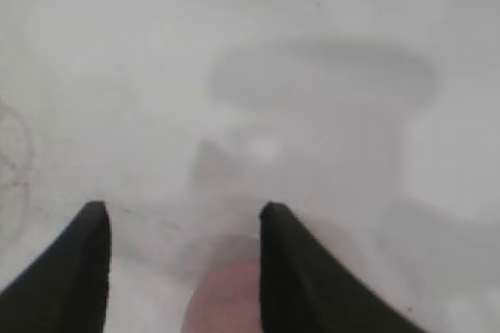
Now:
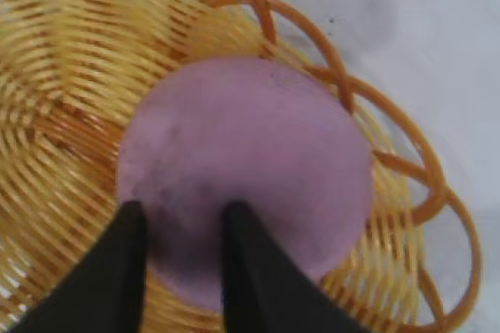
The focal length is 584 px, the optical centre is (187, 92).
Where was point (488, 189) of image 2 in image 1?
[47, 94]
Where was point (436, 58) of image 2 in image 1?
out of view
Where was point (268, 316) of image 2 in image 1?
on the gripper
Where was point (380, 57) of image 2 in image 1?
out of view
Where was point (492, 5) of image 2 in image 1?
out of view
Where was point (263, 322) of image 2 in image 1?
on the gripper
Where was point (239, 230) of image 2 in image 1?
on the gripper
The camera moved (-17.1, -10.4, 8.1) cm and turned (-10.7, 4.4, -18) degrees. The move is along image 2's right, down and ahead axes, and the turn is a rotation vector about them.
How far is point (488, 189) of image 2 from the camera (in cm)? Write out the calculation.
Match in image 1: (47, 94)
Lens distortion: small
Corrected for the turn = (47, 94) rotated by (10.7, -4.4, 18) degrees = (19, -69)
Parallax in x = 19 - 488 = -469 px
Pixels from centre = 19 - 187 = -168 px
Depth = (focal length * move right - pixels from centre * move ahead) / parallax = (584 * (-17.1) - (-168) * 8.1) / (-469) = (-9986.4 - (-1360.8)) / (-469) = -8625.6 / (-469) = 18.4 cm
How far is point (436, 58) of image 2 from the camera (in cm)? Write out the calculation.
Match in image 1: out of view, so can't triangulate
Depth ~ 18.7 cm
